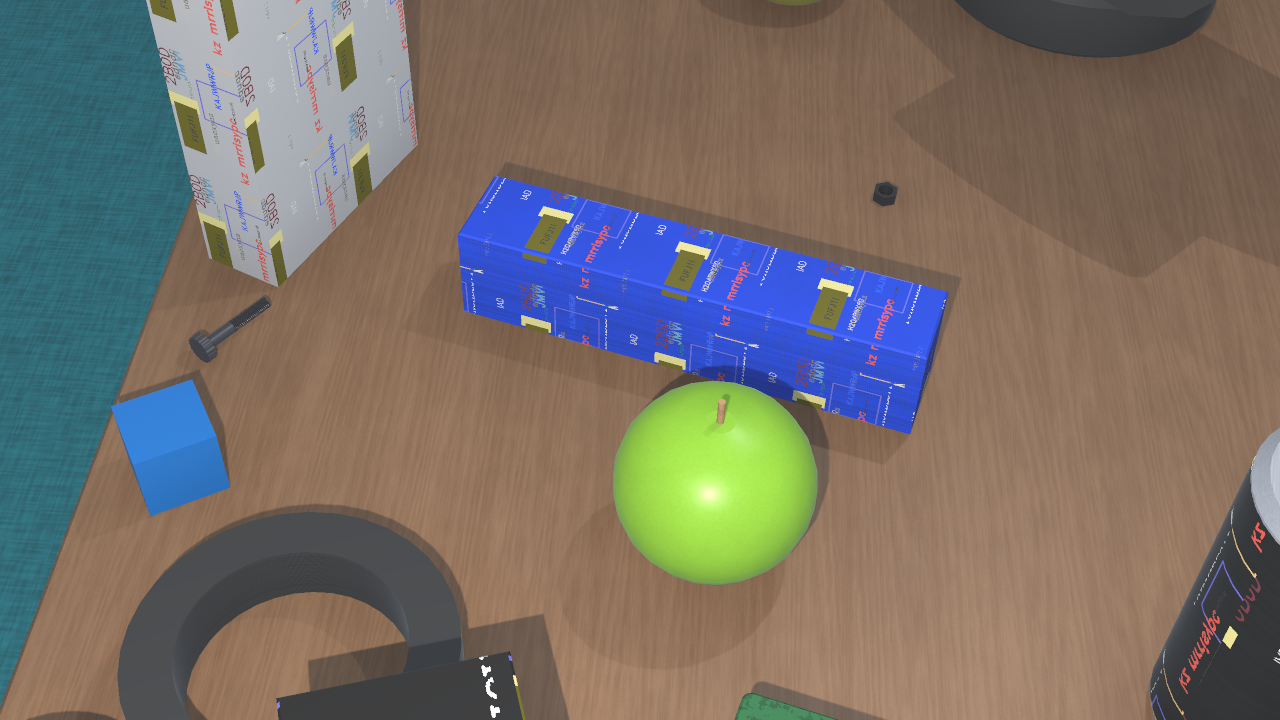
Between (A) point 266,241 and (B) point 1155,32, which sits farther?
(B) point 1155,32

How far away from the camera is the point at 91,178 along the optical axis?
6.384ft

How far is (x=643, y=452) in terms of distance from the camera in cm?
54.2

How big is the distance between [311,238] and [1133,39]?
39.9 cm

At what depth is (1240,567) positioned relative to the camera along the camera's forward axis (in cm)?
46.7

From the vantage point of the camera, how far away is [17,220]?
189.4 cm

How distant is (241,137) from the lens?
611 millimetres

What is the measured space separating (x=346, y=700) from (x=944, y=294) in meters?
0.29

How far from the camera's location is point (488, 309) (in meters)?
0.66

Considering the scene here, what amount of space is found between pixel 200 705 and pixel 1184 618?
0.32 m

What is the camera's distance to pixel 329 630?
0.56 m

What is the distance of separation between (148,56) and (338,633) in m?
1.71

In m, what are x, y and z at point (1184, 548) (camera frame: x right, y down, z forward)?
(0.198, 0.069, 0.590)

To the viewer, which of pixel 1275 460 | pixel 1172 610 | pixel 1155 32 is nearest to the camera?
pixel 1275 460

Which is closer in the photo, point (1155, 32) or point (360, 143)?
point (360, 143)

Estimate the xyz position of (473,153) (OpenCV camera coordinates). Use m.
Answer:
(-0.075, -0.093, 0.729)

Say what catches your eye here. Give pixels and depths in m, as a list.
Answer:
- bolt (209, 342): 0.634 m
- box (701, 302): 0.610 m

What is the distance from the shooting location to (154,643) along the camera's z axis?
1.725ft
